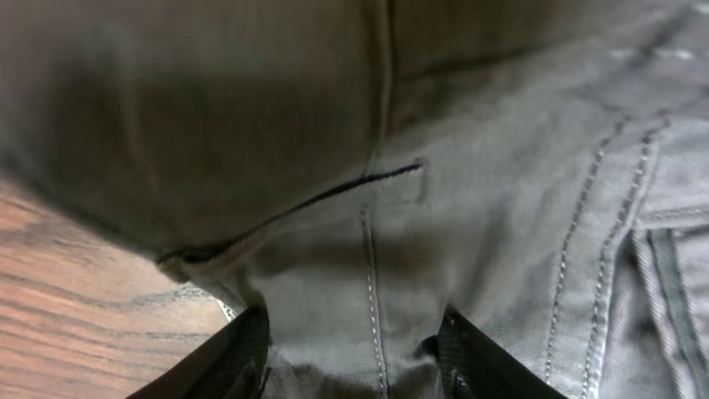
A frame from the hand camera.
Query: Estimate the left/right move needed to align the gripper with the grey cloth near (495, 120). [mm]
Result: Right: 30 mm
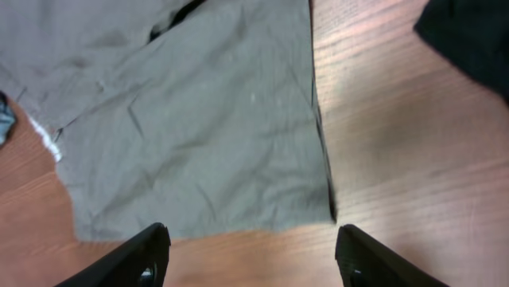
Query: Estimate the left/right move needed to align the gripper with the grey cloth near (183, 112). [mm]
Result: Left: 95 mm
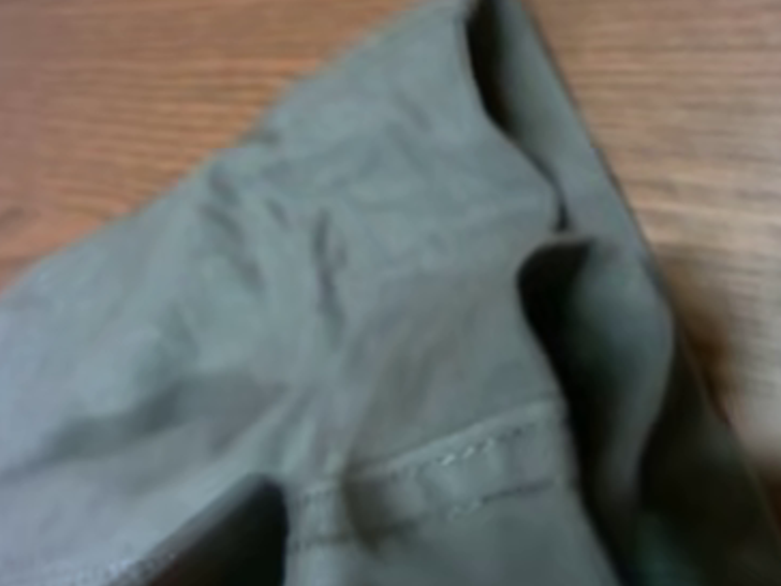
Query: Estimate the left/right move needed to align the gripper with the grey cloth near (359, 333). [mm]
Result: Left: 19 mm
